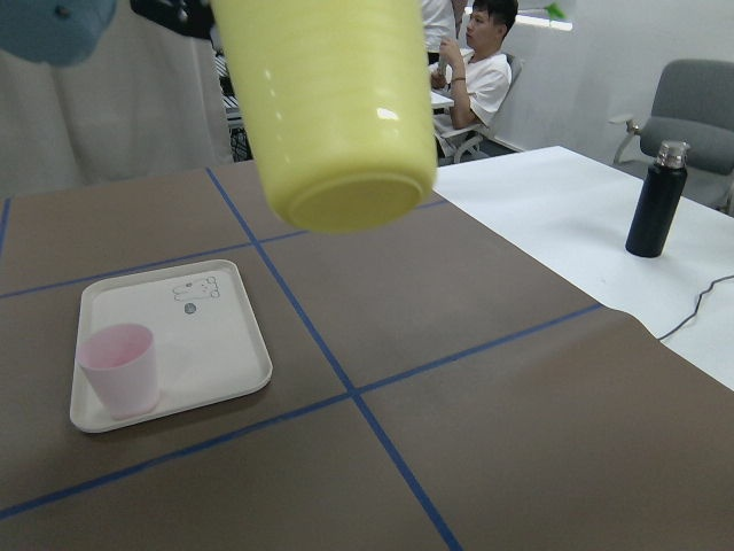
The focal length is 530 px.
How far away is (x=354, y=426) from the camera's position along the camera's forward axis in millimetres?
574

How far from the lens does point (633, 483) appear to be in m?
0.513

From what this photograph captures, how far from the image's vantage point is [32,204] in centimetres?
105.1

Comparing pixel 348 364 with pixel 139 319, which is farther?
pixel 139 319

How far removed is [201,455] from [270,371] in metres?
0.126

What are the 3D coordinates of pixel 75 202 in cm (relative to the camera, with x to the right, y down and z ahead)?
(-58.5, -14.2, 105.7)

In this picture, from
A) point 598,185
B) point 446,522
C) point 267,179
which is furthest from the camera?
point 598,185

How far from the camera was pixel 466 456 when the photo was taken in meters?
0.540

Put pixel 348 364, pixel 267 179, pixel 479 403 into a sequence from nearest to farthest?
1. pixel 267 179
2. pixel 479 403
3. pixel 348 364

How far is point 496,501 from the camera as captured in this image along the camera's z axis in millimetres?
497

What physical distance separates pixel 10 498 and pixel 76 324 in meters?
0.277

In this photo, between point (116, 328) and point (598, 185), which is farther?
point (598, 185)

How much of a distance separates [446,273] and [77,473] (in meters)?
0.553

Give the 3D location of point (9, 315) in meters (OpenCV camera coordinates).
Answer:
(-0.502, 0.058, 0.741)

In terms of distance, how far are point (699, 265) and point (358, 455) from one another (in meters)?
0.875

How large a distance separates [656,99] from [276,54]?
8.896 ft

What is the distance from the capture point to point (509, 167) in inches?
59.34

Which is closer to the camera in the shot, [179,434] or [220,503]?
[220,503]

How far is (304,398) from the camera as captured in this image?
1.996 ft

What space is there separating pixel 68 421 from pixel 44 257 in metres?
0.410

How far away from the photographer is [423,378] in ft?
2.088

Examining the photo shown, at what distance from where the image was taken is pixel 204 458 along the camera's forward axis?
53.7cm

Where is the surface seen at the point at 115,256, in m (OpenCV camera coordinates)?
(-0.421, -0.029, 0.881)
